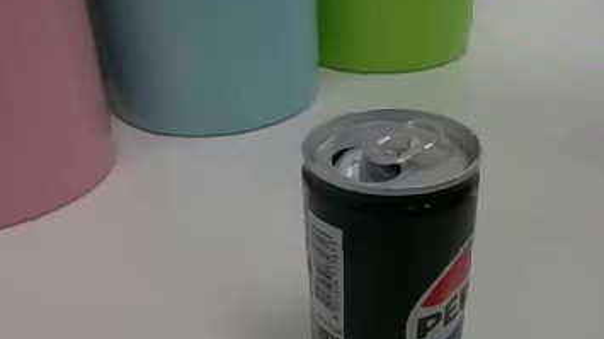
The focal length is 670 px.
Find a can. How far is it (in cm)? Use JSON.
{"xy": [390, 222], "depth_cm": 17.9}
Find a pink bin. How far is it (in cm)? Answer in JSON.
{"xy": [17, 104], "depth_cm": 33.1}
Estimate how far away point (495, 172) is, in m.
0.392
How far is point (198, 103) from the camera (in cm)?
42.6
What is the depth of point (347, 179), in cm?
18.1
